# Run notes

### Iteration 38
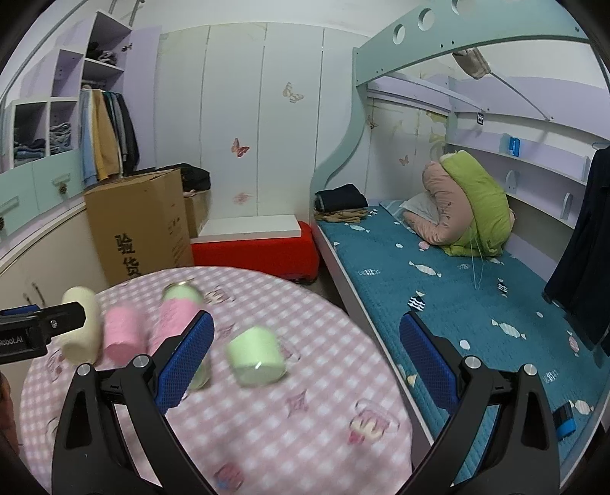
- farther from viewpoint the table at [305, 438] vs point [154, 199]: Point [154, 199].

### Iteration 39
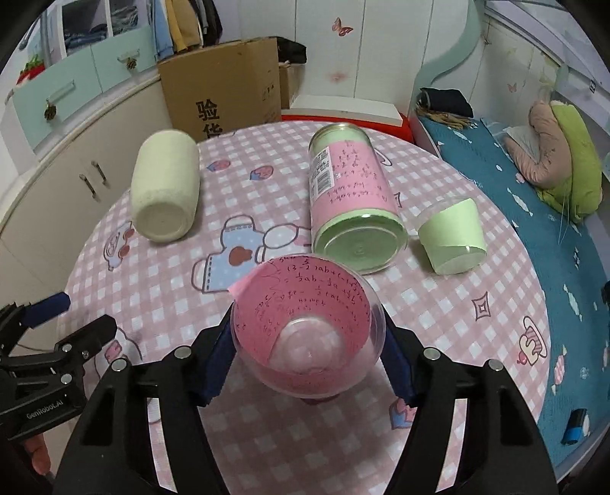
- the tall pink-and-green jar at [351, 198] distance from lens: 14.6 cm.
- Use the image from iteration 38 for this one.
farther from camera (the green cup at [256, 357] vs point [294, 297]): Point [294, 297].

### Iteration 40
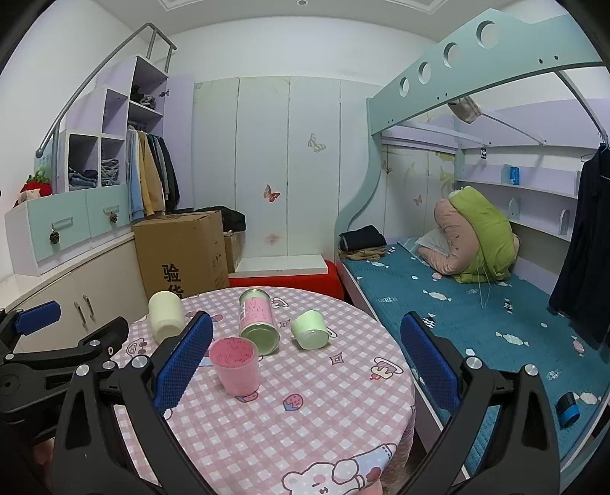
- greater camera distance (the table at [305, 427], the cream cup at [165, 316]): The cream cup.
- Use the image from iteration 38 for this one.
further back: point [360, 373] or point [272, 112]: Point [272, 112].
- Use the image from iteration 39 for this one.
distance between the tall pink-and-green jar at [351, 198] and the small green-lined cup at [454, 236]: 8.6 cm.
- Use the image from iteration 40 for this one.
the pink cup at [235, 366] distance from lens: 26.1 cm.
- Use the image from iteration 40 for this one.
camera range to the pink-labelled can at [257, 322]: 35.8 cm.
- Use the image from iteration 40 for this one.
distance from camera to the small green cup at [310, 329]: 36.9 cm.
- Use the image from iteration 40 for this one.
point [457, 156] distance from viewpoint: 172.8 cm.
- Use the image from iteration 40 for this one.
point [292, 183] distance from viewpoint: 174.2 cm.
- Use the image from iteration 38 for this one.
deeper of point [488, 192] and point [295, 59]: Point [295, 59].
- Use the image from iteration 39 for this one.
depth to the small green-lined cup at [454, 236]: 15.2 cm.
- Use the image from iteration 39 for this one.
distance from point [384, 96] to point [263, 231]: 153.0 cm.
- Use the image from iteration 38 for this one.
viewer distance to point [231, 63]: 114.7 cm.
